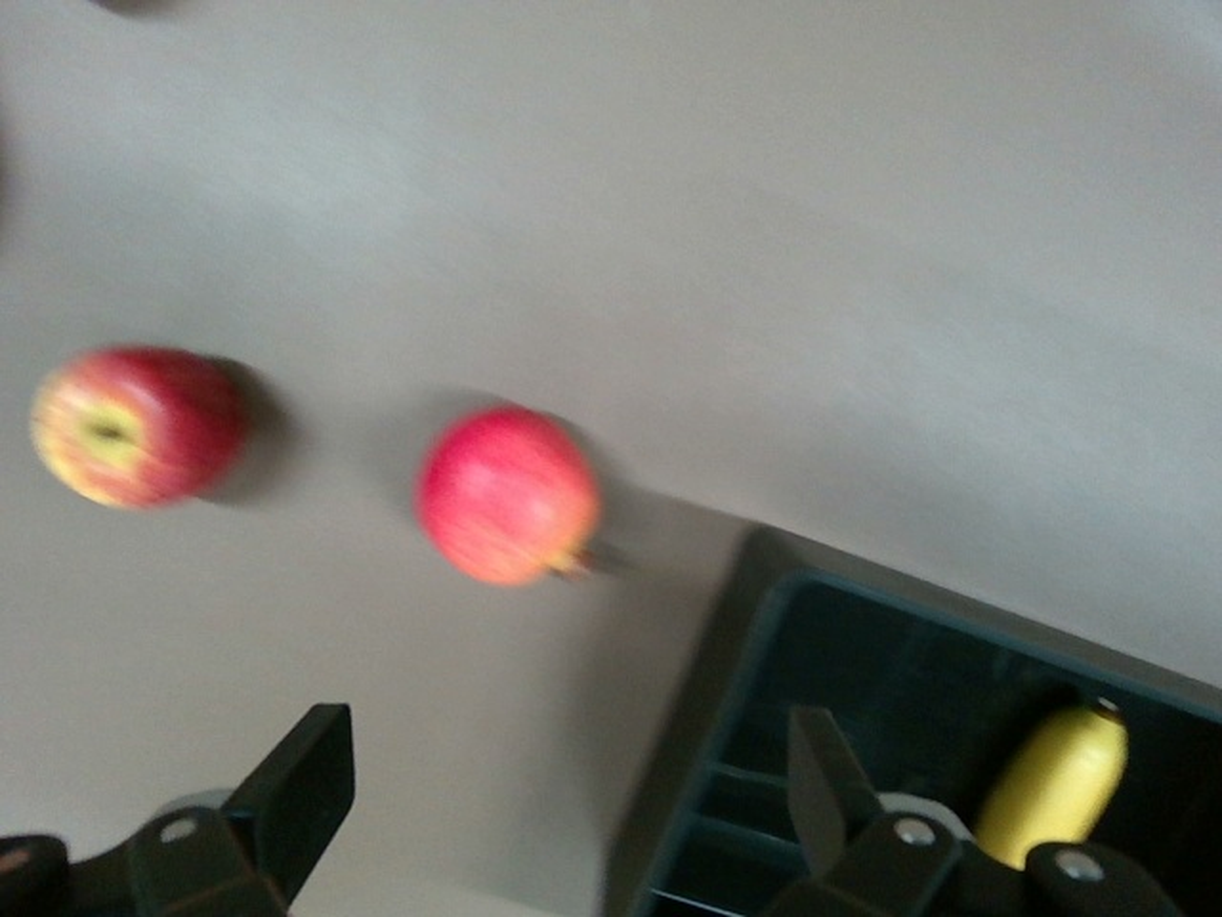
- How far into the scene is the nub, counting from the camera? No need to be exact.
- about 301 millimetres
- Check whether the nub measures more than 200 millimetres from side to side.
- nope
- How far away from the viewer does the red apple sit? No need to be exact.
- about 301 millimetres
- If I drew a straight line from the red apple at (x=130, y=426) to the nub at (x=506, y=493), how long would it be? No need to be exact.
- about 158 millimetres
